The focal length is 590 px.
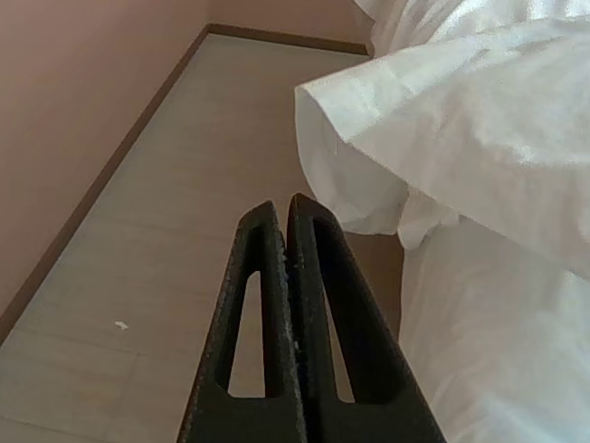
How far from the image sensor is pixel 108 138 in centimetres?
152.6

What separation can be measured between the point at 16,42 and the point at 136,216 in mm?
549

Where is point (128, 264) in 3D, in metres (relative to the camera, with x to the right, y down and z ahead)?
(-0.380, 0.099, 1.306)

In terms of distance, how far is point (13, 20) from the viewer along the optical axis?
3.183 ft

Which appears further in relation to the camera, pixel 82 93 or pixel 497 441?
pixel 82 93

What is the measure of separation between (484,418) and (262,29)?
7.550 feet

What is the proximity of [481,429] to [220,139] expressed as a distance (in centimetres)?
143.4

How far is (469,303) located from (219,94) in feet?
5.21

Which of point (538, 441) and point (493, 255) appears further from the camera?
point (493, 255)

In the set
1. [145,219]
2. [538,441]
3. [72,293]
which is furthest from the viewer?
[145,219]

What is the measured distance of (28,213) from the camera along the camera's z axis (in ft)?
3.75

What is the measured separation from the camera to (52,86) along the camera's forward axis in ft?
3.80

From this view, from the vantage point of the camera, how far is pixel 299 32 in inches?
99.47

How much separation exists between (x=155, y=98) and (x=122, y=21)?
0.42m

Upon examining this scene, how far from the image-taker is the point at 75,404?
1004 mm

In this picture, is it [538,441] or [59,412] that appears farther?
[59,412]

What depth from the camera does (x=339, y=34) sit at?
99.19 inches

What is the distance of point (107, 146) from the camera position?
59.85 inches

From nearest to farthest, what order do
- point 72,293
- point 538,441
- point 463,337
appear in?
point 538,441 < point 463,337 < point 72,293

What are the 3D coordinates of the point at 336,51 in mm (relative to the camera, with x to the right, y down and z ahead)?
(156, -685, 2441)

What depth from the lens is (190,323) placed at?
119.5cm

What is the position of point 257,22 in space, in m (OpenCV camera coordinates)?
(-0.168, -0.840, 2.522)

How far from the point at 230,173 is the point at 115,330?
63.5 cm
